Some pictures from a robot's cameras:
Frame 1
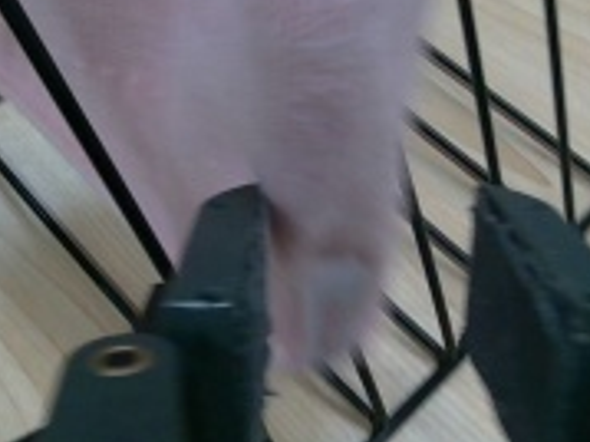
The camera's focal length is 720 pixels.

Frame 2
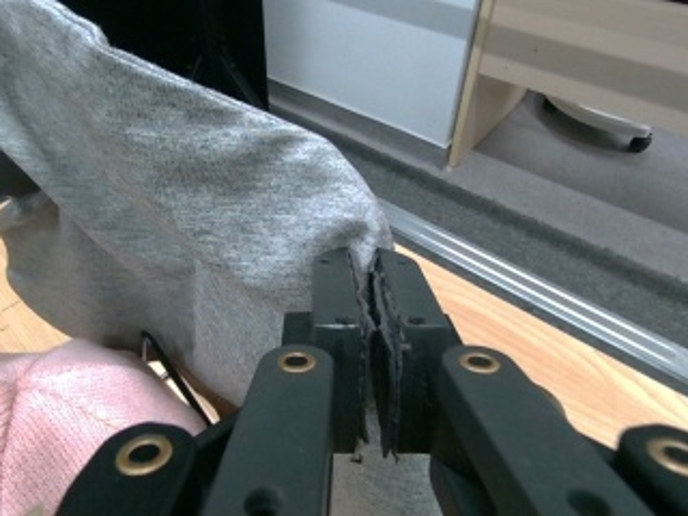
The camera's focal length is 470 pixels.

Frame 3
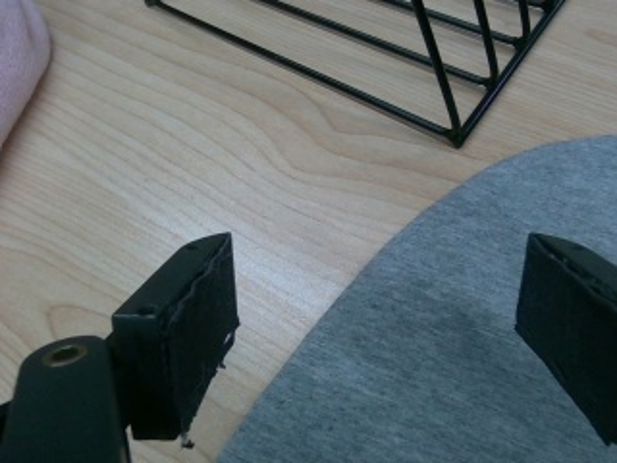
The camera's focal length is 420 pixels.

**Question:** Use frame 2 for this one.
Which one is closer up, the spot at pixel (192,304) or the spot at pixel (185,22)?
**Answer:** I'd say the spot at pixel (192,304).

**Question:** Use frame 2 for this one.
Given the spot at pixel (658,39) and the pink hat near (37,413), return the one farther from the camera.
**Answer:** The spot at pixel (658,39) is farther.

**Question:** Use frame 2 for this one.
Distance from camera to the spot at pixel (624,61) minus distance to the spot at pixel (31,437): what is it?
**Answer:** The spot at pixel (624,61) is 0.945 m farther back.

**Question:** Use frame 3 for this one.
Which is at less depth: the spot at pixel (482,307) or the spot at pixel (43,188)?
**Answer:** I'd say the spot at pixel (482,307).

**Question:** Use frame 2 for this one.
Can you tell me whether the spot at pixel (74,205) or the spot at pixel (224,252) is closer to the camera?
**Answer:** The spot at pixel (224,252) is closer to the camera.

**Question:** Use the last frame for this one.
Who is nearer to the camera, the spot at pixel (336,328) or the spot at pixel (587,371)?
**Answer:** The spot at pixel (587,371) is closer to the camera.

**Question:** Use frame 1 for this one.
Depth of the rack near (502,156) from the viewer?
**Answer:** It's 0.263 m away.

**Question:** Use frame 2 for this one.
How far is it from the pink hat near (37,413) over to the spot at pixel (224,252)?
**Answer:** Best guess: 0.085 m.

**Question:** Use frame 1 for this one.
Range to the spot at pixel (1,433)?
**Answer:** Somewhere near 0.213 m.

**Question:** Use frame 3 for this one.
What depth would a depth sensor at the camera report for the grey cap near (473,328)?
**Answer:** That's 0.125 m.

